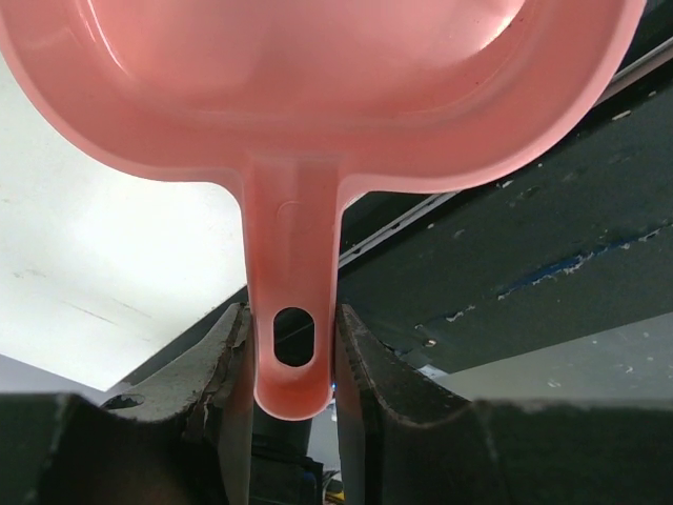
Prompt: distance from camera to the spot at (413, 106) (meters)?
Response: It's 0.126 m away.

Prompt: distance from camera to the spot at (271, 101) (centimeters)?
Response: Its depth is about 12.8 cm.

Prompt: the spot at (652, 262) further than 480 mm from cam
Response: no

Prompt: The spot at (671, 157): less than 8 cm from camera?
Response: no

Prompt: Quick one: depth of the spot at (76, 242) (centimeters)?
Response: I'd estimate 26.7 cm.

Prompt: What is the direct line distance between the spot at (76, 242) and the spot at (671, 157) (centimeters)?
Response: Roughly 29.4 cm in a straight line.

